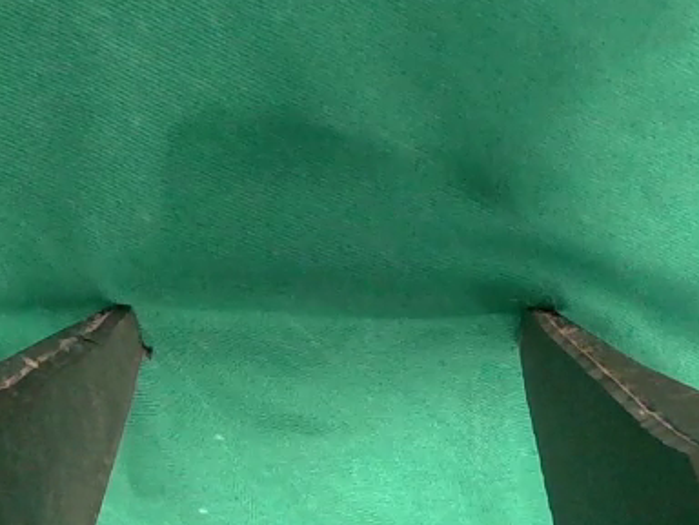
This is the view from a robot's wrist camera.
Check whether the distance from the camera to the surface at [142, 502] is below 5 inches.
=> no
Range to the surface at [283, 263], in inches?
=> about 5.4 inches
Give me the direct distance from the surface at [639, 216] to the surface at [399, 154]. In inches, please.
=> about 1.8 inches
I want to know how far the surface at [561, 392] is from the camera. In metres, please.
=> about 0.122 metres
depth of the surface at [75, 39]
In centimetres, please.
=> about 11.9 centimetres
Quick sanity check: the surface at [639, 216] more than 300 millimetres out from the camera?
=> no
